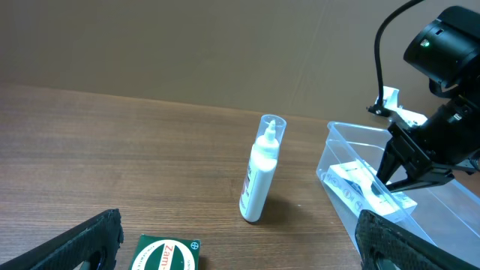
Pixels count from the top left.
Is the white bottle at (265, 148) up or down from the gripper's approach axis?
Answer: Down
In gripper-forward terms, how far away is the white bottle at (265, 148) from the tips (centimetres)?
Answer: 17.0 centimetres
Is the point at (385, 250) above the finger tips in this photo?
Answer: Nope
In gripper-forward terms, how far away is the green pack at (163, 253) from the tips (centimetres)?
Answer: 8.4 centimetres
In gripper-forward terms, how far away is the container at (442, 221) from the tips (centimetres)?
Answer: 15.3 centimetres
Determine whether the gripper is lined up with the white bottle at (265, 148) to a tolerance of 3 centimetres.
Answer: Nope
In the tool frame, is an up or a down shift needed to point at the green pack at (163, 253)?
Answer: Down
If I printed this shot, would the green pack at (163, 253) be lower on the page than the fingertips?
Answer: Yep
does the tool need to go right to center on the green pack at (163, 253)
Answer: Nope
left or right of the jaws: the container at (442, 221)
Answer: Right
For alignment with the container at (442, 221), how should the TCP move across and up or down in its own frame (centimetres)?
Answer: Right by 25.3 centimetres, down by 15.7 centimetres
